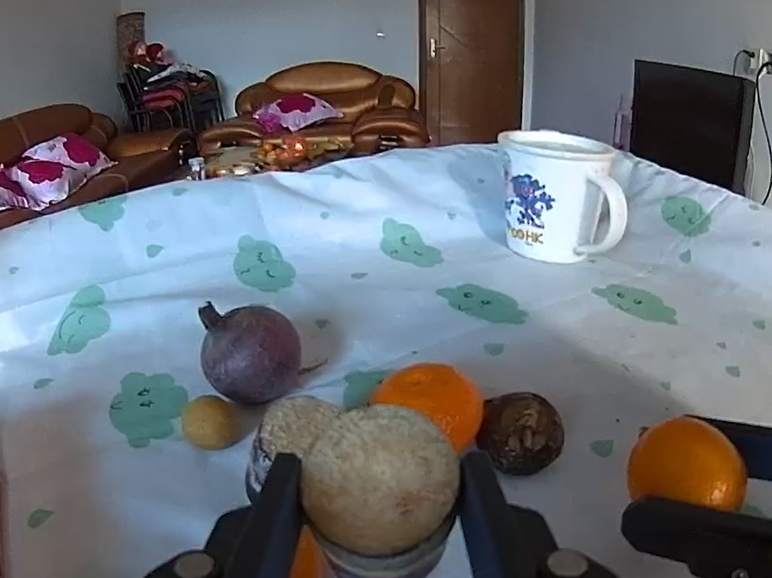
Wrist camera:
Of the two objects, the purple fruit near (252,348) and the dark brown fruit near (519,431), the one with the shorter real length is the dark brown fruit.
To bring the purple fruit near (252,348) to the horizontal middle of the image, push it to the right.
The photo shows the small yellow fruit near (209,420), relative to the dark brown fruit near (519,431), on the left.
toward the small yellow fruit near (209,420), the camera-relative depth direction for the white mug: closer
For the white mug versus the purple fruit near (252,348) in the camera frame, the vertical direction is up.
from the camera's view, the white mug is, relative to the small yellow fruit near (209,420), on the right.
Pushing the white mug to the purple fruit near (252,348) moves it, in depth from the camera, closer
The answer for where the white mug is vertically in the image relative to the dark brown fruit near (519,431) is up.
